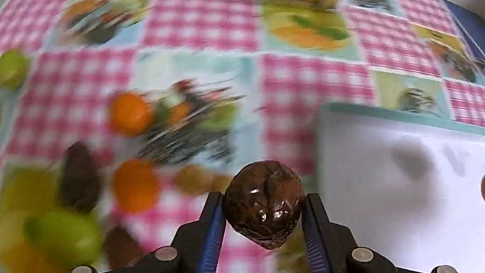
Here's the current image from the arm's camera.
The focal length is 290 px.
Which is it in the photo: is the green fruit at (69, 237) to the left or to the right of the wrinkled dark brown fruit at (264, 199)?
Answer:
left
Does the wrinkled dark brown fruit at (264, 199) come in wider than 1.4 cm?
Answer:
yes
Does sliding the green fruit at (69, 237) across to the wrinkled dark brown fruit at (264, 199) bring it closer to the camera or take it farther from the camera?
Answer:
closer
